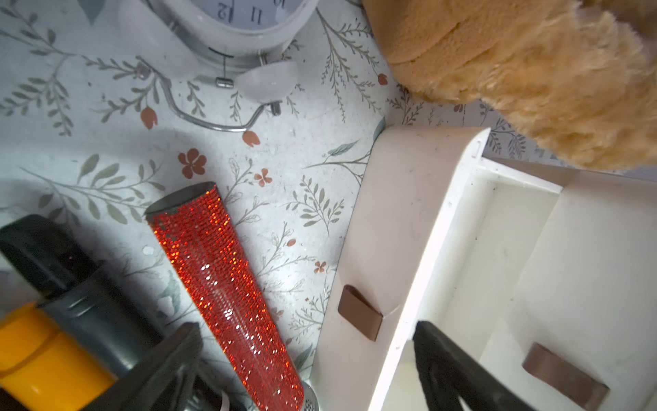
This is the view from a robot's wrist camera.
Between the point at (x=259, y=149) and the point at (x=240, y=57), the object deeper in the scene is the point at (x=259, y=149).
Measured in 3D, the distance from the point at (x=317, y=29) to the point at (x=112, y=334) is 20.8 centimeters.
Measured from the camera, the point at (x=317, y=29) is 14.8 centimeters away.
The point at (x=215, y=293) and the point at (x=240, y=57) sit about 12.1 centimeters from each other.
